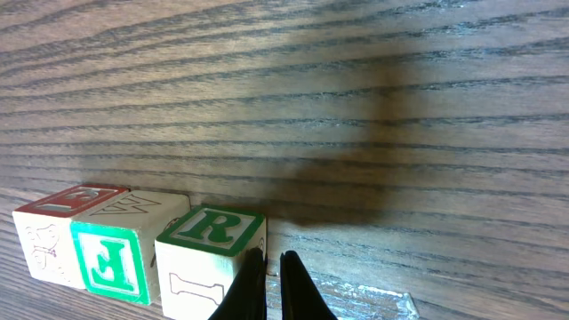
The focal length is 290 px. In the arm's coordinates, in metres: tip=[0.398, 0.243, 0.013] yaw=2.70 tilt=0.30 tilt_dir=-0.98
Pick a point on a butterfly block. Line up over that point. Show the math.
Butterfly block: pixel (44, 217)
Going straight down, the gripper lands at: (293, 236)
Gap right in the picture ≈ -0.088 m
Gap up in the picture ≈ 0.010 m
Picture right, in the arm's axes = (cos(yaw), sin(yaw)) = (cos(2.70), sin(2.70)) = (-0.904, 0.427)
Picture up, in the arm's axes = (-sin(yaw), cos(yaw)) = (-0.427, -0.904)
Move = gap right × picture right + gap up × picture up = -0.088 × (-0.904, 0.427) + 0.010 × (-0.427, -0.904) = (0.075, -0.047) m
Target = tip + move = (0.398, 0.243) + (0.075, -0.047) = (0.473, 0.196) m
Length of the move = √(0.075² + (-0.047)²) = 0.089 m
Lined up already (within 0.02 m)? 0.089 ≥ 0.02, so no
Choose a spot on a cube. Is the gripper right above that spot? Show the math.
Cube: pixel (116, 232)
Going straight down, the gripper lands at: (293, 236)
Gap right in the picture ≈ -0.055 m
Gap up in the picture ≈ 0.009 m
Picture right, in the arm's axes = (cos(yaw), sin(yaw)) = (cos(2.70), sin(2.70)) = (-0.904, 0.427)
Picture up, in the arm's axes = (-sin(yaw), cos(yaw)) = (-0.427, -0.904)
Move = gap right × picture right + gap up × picture up = -0.055 × (-0.904, 0.427) + 0.009 × (-0.427, -0.904) = (0.046, -0.032) m
Target = tip + move = (0.398, 0.243) + (0.046, -0.032) = (0.444, 0.211) m
Length of the move = √(0.046² + (-0.032)²) = 0.056 m
Lined up (within 0.02 m)? 0.056 ≥ 0.02, so no
